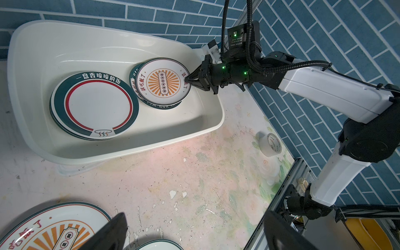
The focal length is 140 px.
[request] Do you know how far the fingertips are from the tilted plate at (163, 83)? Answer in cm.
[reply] 44.8
